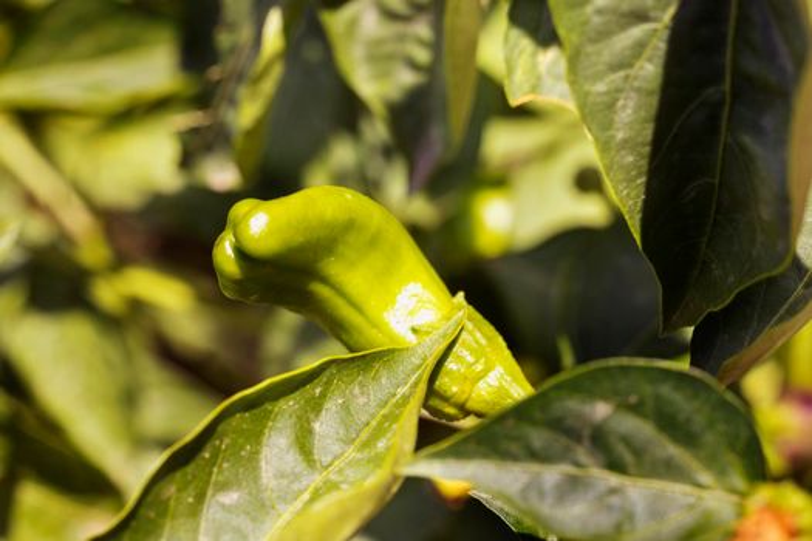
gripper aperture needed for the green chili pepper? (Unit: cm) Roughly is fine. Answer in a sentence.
It's about 3 centimetres across.

